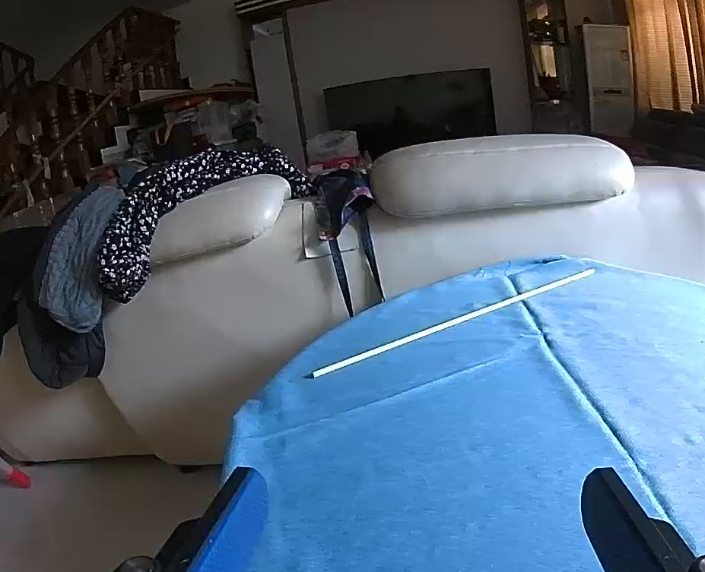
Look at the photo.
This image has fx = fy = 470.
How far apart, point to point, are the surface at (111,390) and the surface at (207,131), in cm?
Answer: 257.5 cm.
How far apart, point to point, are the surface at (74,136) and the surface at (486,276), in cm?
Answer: 319.6 cm.
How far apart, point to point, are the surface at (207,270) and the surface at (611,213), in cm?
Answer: 87.1 cm.
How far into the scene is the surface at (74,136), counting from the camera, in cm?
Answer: 283.3 cm.
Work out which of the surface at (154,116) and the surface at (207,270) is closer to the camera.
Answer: The surface at (207,270).
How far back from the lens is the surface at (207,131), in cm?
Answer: 327.2 cm.
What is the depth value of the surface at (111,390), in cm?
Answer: 117.7 cm.
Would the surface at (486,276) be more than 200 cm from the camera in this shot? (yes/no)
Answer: No.
